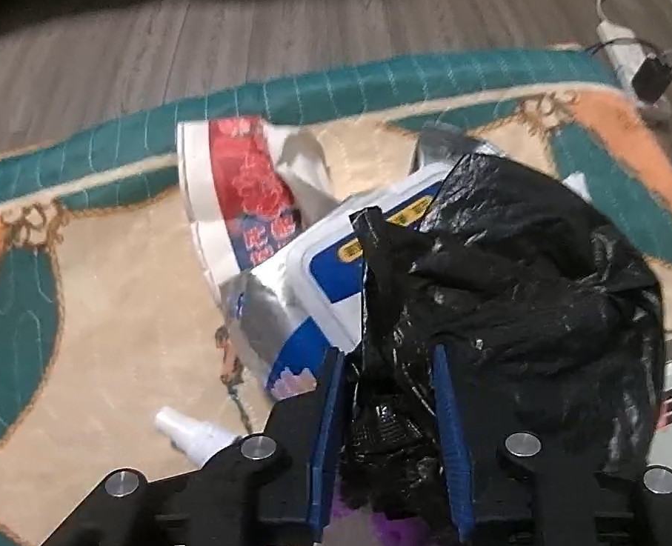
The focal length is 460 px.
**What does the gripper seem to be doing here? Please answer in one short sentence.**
It seems to be reaching to pick up a black plastic bag from a pile of items.

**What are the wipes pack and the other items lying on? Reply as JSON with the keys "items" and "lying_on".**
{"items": "wipes pack and other items", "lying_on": "patterned fabric"}

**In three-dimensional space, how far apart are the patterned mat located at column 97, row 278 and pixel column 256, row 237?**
94 mm

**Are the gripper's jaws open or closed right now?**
The gripper's jaws are open.

